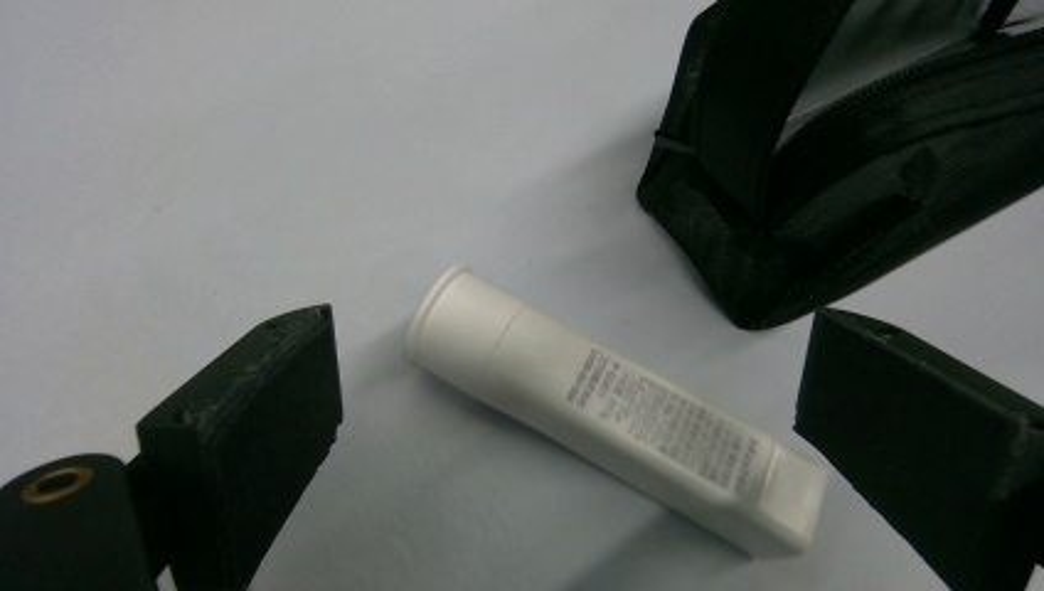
width of the white tube: 0.9 inches.
the black zip pouch depth value: 3.9 inches.
length (the white tube): 3.6 inches.
the white tube at (616,419) to the black zip pouch at (838,161) dist: 2.6 inches.
